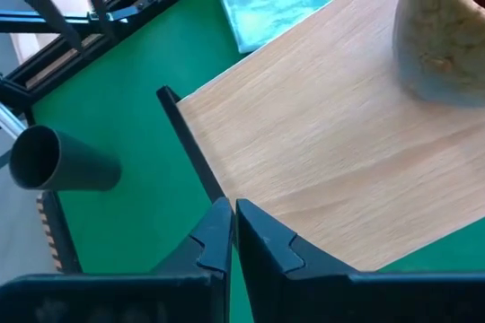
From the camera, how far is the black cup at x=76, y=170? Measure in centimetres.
36.1 centimetres.
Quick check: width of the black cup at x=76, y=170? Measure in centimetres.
6.9 centimetres.
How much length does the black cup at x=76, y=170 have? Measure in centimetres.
13.8 centimetres.
